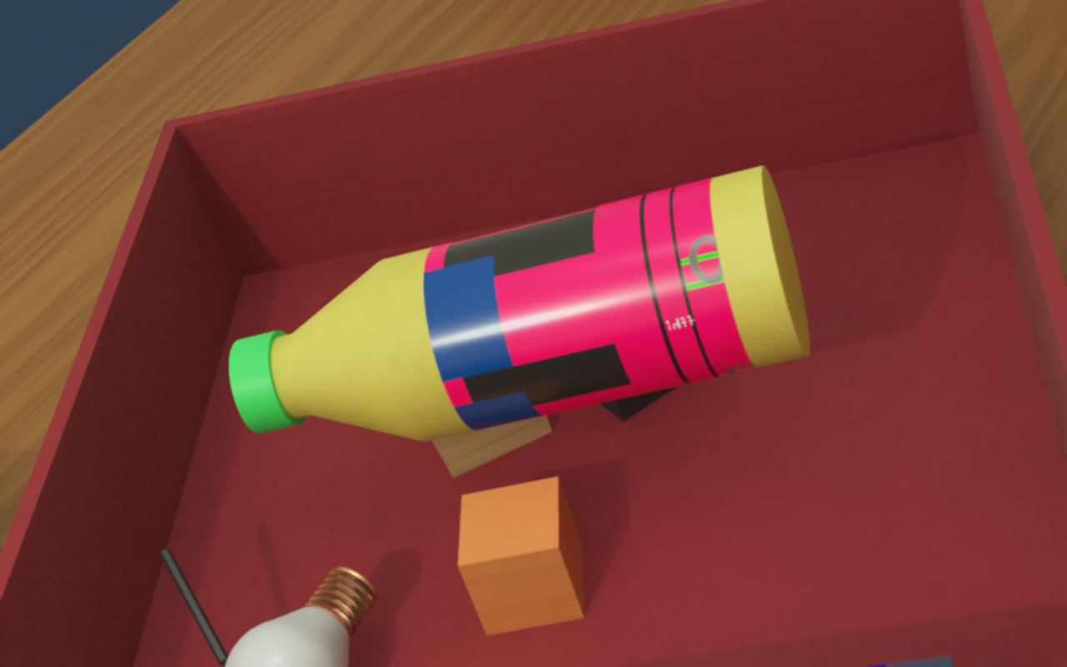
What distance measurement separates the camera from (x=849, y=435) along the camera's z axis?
0.576 meters

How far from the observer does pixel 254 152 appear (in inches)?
27.70

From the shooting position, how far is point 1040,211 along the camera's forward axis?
0.520 m

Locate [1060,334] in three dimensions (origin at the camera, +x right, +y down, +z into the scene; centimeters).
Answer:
(13.5, 0.0, 47.8)

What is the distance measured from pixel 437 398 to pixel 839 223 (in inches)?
7.57

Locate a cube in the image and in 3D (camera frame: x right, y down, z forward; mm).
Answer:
[521, 556], at (-3, 64, 531)

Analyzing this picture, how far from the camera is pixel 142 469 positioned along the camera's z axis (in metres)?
0.614

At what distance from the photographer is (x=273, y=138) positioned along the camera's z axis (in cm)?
69.9

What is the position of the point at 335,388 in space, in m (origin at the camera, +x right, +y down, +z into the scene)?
(-0.059, 0.016, 0.553)

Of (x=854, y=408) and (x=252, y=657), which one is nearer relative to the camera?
(x=252, y=657)

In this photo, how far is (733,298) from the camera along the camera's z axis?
1.692 feet

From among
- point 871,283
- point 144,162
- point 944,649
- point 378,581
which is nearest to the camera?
point 944,649

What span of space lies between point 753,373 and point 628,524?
0.074m

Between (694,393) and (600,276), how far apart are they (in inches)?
3.95

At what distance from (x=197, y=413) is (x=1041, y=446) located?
0.970 ft

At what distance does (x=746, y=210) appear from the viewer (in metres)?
0.518

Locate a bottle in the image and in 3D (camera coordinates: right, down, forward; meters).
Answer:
[543,318], at (0.003, -0.004, 0.528)

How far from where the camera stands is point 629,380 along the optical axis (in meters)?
0.535

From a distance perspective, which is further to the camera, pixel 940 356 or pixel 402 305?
pixel 940 356
